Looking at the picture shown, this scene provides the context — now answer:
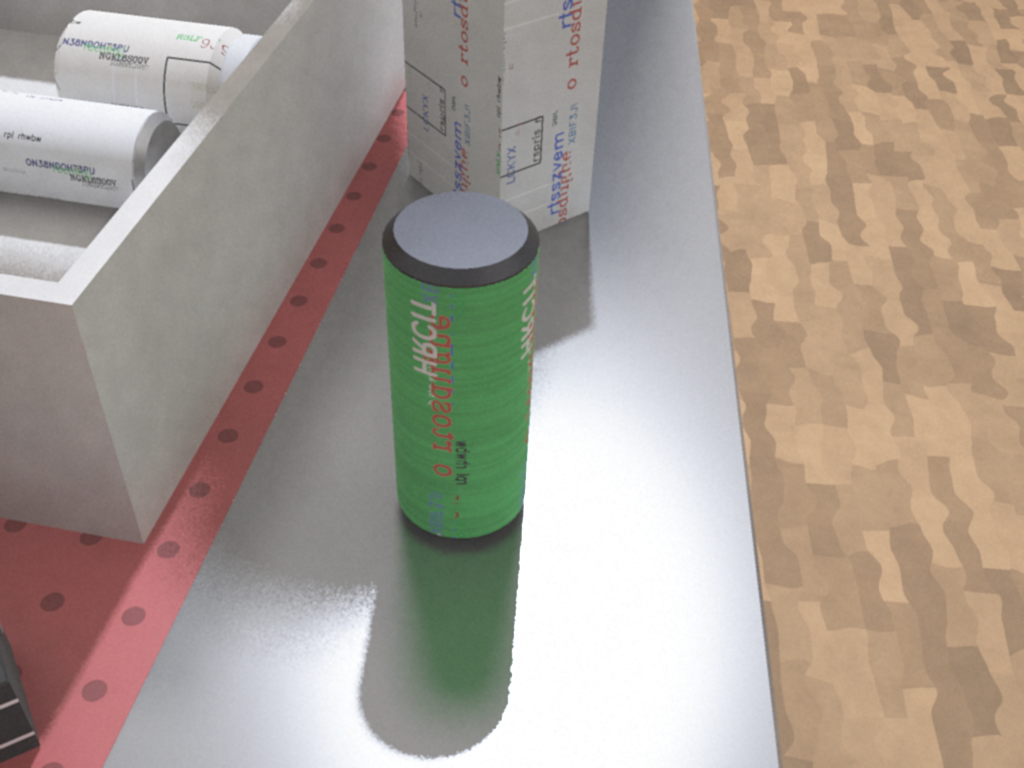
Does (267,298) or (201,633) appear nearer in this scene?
(201,633)

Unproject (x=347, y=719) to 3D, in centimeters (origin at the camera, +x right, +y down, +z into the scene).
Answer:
(-5.7, 11.6, 38.9)

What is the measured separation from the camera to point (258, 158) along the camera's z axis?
49.7 centimetres

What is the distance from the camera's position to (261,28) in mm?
720

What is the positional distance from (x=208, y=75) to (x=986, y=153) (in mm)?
2009

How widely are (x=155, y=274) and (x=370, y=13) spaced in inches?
10.72

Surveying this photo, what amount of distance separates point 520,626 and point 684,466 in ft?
0.360

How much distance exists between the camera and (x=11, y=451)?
420mm

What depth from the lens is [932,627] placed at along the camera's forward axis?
139.9 cm

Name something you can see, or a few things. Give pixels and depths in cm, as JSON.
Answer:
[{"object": "can", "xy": [461, 359], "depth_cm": 38.0}]

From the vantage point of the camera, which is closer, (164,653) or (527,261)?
(527,261)

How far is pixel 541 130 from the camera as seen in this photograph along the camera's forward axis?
1.853ft

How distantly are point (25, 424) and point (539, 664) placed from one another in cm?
20.6

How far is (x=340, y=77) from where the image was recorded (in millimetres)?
591

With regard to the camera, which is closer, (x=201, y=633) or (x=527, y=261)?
(x=527, y=261)

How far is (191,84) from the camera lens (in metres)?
0.608

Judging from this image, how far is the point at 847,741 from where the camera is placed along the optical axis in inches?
50.38

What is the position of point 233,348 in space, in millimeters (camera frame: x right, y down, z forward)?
(-125, -16, 503)
